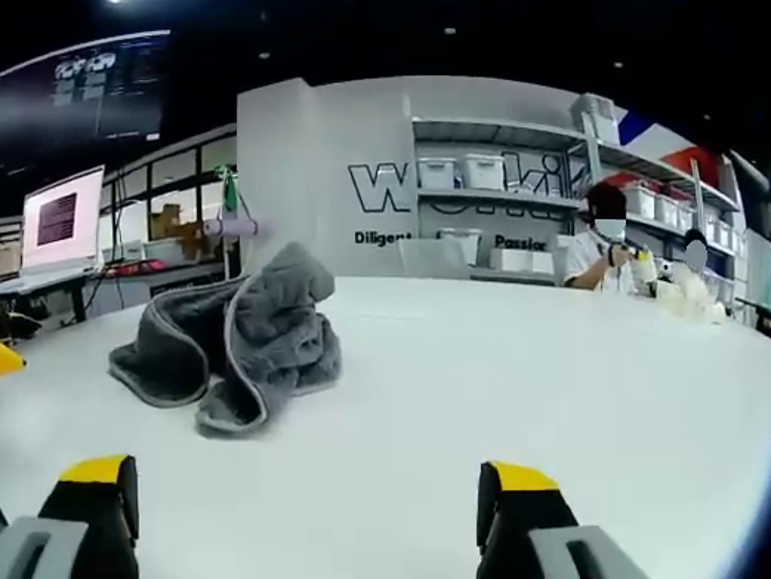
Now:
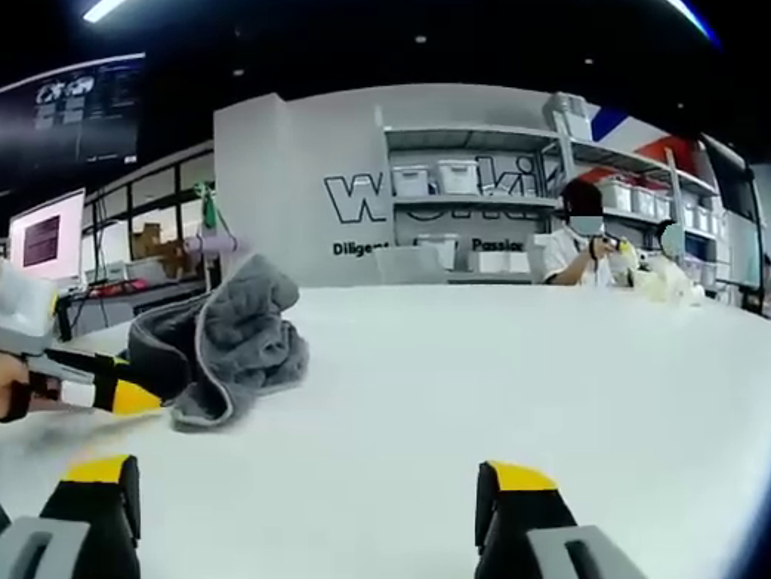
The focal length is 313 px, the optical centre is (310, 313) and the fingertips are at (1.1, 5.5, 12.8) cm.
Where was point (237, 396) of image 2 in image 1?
[270, 399]
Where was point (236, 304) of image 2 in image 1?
[272, 295]
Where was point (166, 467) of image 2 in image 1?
[182, 469]
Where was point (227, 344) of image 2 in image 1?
[260, 339]
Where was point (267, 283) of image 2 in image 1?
[305, 274]
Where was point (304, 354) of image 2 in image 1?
[337, 351]
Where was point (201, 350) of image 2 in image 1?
[231, 344]
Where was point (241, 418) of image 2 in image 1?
[274, 422]
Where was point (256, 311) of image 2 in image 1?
[292, 304]
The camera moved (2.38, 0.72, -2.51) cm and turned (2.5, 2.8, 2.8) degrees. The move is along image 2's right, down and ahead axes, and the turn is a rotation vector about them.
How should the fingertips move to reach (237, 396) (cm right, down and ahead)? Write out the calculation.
Same point in image 1: (270, 399)
Lens distortion: too large to triangulate
Depth by eye ≈ 26.2 cm
Right of the camera ≈ -6.4 cm
Down from the camera ≈ 7.4 cm
Offset = (right, down, depth) - fingertips = (-6.4, 7.4, 26.2) - (1.1, 5.5, 12.8) = (-7.5, 1.9, 13.4) cm
Between the fingers? no
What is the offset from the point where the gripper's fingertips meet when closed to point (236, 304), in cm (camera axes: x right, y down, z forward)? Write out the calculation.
Same point in image 1: (272, 295)
Lens distortion: small
With the camera's turn undone = (272, 295) rotated by (-2.5, -2.8, -2.8) degrees = (256, 311)
Disparity in x = 256 - 236 = 20 px
Pixels from centre = 256 - 310 = -54 px
Depth = (focal length × move right - pixels from centre × move ahead) / disparity = (313 × 2.38 - (-54) × (-2.51)) / 20 = (744.94 - 135.54) / 20 = 609.4 / 20 = 30.5 cm
Right of the camera ≈ -7.4 cm
Down from the camera ≈ -0.9 cm
Offset = (right, down, depth) - fingertips = (-7.4, -0.9, 30.5) - (1.1, 5.5, 12.8) = (-8.5, -6.4, 17.7) cm
Between the fingers? no
